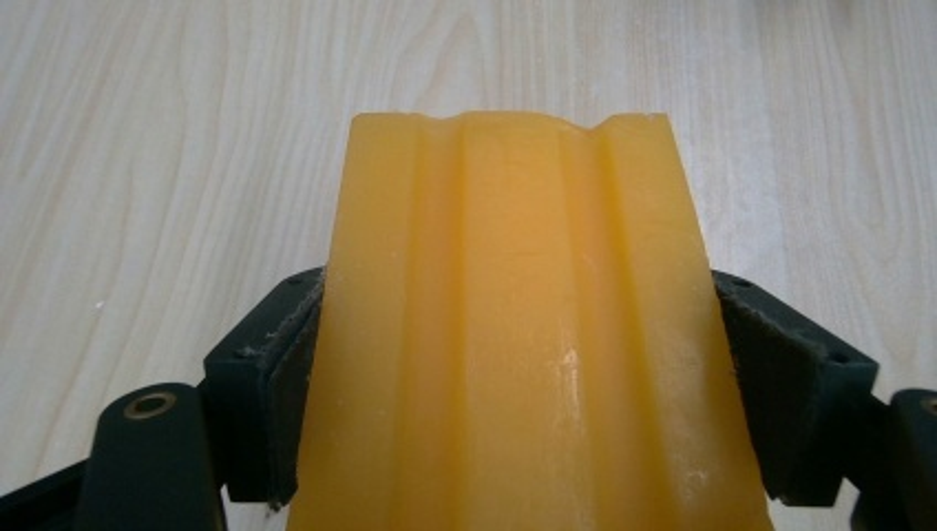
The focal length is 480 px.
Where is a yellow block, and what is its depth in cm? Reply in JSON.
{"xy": [524, 405], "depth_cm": 7.3}
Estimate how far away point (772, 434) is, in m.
0.072
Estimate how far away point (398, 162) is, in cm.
9.1
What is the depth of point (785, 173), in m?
0.192
